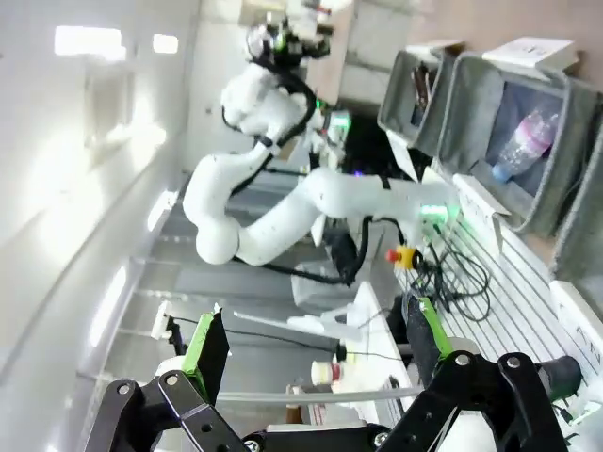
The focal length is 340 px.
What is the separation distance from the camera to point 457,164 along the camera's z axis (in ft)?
1.85

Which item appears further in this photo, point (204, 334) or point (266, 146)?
point (266, 146)

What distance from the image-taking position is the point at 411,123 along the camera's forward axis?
2.583 feet

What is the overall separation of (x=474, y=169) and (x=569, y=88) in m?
0.31

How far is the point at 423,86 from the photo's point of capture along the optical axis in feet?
2.25

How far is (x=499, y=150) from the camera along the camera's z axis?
0.49 meters

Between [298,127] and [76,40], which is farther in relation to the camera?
[76,40]

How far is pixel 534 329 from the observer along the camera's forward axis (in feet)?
1.51

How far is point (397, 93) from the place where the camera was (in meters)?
0.74

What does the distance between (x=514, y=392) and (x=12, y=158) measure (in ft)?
7.39

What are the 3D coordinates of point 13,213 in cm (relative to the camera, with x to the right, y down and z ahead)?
(-167.0, -13.7, 154.0)

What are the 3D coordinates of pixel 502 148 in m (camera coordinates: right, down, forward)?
(0.339, -0.145, 0.480)

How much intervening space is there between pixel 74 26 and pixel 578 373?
2.94 metres

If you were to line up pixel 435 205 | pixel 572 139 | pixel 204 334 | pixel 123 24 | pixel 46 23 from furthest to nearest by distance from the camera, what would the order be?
pixel 123 24, pixel 46 23, pixel 435 205, pixel 572 139, pixel 204 334

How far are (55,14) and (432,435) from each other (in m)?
2.61

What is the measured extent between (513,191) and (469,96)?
17.7 cm

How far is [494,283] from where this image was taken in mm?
584

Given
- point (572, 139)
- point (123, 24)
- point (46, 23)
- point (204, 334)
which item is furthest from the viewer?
point (123, 24)

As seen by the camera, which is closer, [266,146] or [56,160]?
[266,146]

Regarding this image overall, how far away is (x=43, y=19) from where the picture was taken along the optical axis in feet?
4.55

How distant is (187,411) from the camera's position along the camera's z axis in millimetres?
84

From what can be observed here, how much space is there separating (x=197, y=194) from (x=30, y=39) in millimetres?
1764

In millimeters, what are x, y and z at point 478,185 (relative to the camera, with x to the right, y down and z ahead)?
(295, -82, 499)
